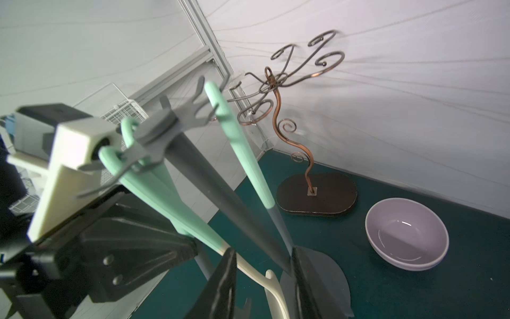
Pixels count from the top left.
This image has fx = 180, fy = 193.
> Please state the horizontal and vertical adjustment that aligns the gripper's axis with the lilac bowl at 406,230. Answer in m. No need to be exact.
right 0.28; down 0.19
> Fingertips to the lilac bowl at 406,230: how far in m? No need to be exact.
0.39
